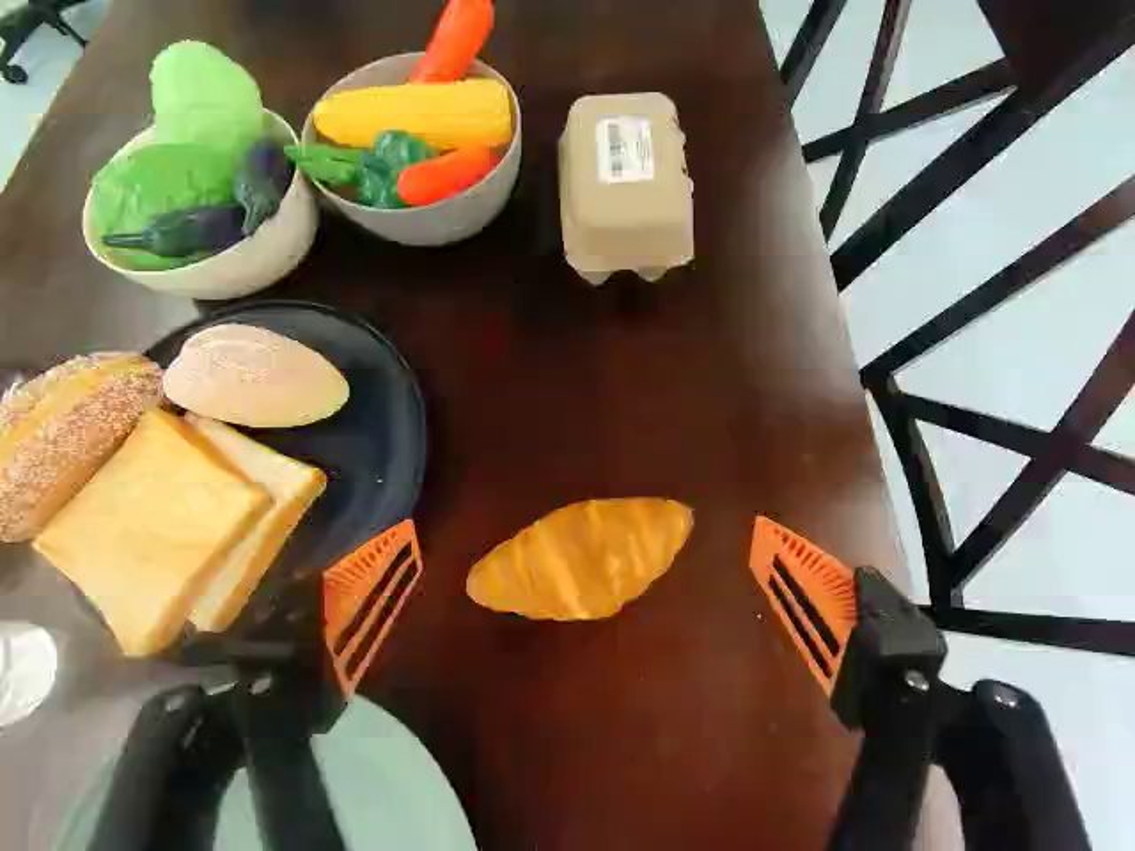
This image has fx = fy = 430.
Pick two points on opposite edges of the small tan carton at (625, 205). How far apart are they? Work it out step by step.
Physical size ≈ 13.2 cm
Opposite edges: (619, 95), (630, 270)
Apparent size = √((630 − 619)² + (270 − 95)²) = 175 px
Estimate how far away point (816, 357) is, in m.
0.32
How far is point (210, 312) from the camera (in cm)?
33.2
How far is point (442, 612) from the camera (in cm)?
26.6
